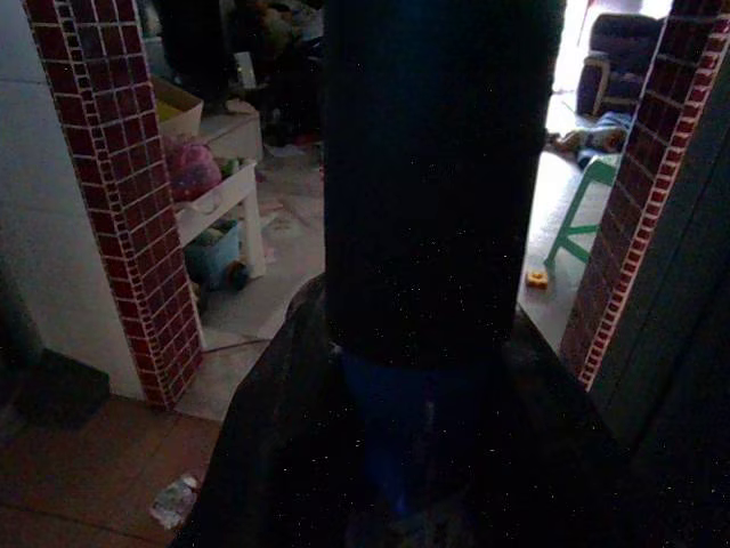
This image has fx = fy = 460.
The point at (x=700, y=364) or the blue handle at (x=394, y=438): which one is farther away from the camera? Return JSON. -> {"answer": "point at (x=700, y=364)"}
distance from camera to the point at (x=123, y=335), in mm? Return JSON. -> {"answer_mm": 974}
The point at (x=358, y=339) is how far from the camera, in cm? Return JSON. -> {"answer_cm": 6.2}
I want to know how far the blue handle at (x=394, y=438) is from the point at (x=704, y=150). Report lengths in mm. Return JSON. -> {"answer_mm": 684}
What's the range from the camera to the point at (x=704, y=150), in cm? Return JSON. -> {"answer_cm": 57.7}
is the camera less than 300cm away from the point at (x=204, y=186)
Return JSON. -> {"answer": true}
